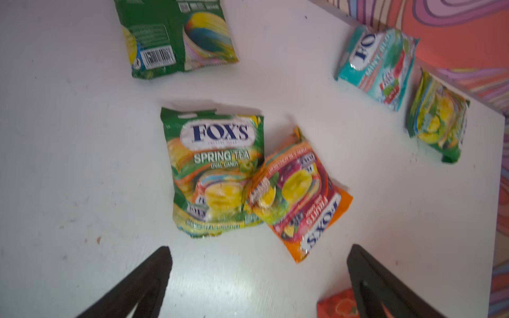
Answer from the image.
1. Putting the teal pouch seen at (x=377, y=63) into the spot the orange fruit pouch seen at (x=297, y=198) currently occupies means moving it which way in the image, right or left?
Left
2. If this photo were mirrored horizontally, which would appear on the left, the barcode-up pouch seen at (x=179, y=36) or the orange fruit pouch seen at (x=297, y=198)?
The orange fruit pouch
3. Hit the teal pouch seen at (x=377, y=63) from its left side, as seen in the image: would it move toward the picture's middle?
No
4. Considering only the Spring Tea pouch seen at (x=215, y=170) and the back-edge green pouch seen at (x=437, y=118), is the Spring Tea pouch seen at (x=215, y=170) in the background or the foreground?
The foreground
5. Sliding the back-edge green pouch seen at (x=437, y=118) straight sideways in the image until it meets the Spring Tea pouch seen at (x=215, y=170), which direction would it travel: left or right?
Left
6. Suppose something hits the back-edge green pouch seen at (x=437, y=118) on the side next to the barcode-up pouch seen at (x=179, y=36). Does the back-edge green pouch seen at (x=437, y=118) move right or left in the image?
Right
